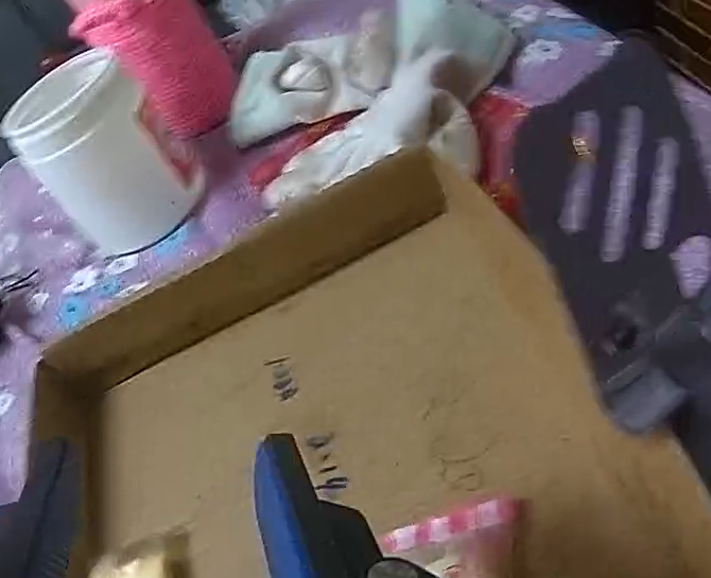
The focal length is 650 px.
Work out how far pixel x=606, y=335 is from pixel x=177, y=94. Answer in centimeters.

35.5 centimeters

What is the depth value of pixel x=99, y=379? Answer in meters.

0.294 meters

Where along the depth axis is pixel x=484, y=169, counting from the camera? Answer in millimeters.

306 millimeters

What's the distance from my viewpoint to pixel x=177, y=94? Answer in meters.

0.424 meters

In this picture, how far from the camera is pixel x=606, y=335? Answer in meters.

0.158 meters

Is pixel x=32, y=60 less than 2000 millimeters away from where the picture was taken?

yep

